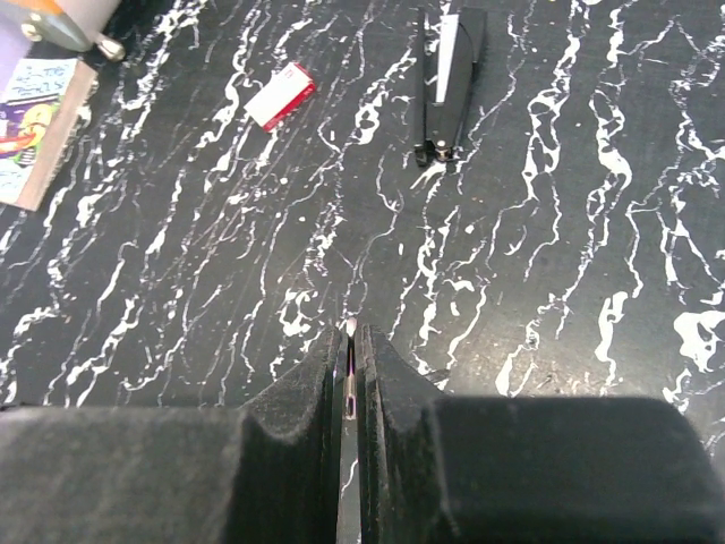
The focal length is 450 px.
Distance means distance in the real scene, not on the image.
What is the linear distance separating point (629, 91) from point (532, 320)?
20.3 centimetres

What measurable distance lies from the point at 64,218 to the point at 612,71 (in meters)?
0.593

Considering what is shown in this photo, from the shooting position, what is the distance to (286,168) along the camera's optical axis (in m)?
0.442

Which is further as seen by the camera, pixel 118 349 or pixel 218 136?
pixel 218 136

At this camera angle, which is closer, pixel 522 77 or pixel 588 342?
pixel 588 342

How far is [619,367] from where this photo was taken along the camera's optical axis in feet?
1.012

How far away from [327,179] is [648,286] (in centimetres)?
27.9

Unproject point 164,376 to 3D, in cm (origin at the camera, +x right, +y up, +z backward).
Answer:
(-19.0, -9.6, -42.3)

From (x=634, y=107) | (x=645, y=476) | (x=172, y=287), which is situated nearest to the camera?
(x=645, y=476)

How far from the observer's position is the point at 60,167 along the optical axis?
1.809 feet

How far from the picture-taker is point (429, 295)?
14.33 inches

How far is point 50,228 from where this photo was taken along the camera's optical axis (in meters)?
0.528

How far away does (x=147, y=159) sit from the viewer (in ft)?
1.660

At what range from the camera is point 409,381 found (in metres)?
0.093

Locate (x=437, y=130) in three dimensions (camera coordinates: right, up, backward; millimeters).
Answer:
(62, 121, -371)

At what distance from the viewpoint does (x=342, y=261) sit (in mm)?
396

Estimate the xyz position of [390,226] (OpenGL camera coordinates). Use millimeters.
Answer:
(23, 44, -391)

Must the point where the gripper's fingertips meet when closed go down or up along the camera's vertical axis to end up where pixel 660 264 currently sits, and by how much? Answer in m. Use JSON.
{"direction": "up", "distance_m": 0.025}

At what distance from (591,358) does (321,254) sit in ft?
0.766

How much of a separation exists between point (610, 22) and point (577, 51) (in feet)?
0.119

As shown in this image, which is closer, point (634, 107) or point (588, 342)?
point (588, 342)

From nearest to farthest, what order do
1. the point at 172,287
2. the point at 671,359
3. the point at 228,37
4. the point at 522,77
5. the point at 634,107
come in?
1. the point at 671,359
2. the point at 634,107
3. the point at 522,77
4. the point at 172,287
5. the point at 228,37

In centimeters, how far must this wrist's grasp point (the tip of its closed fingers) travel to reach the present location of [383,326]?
22.2

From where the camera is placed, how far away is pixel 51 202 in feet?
1.772

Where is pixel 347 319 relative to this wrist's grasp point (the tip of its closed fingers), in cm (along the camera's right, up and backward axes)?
(-0.6, -2.0, -23.2)

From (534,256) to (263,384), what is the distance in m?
0.250

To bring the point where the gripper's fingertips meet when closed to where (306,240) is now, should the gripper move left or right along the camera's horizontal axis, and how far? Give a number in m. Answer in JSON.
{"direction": "left", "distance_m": 0.045}
